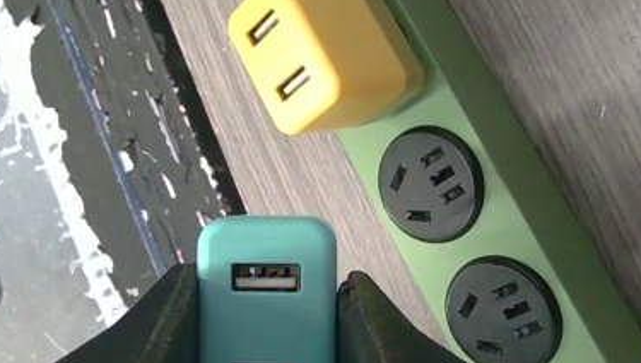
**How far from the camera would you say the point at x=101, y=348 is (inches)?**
Roughly 3.8 in

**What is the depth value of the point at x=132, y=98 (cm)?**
Roughly 36.2 cm

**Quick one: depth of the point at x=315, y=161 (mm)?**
Roughly 296 mm

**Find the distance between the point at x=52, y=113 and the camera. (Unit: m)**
Roughly 0.404 m

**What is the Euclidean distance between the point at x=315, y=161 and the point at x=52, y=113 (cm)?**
Roughly 18.5 cm

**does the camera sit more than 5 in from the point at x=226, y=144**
Yes

